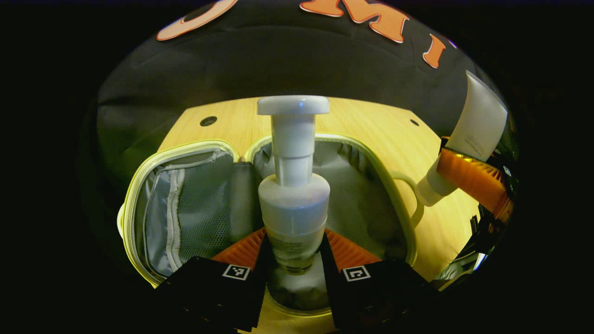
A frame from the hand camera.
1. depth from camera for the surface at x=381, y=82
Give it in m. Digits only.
0.442
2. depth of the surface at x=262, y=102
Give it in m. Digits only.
0.071
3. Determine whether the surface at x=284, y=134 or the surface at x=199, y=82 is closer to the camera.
surface at x=284, y=134
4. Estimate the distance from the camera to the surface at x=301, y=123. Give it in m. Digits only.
0.073
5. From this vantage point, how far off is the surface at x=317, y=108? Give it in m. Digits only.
0.069
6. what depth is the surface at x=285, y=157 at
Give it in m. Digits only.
0.082
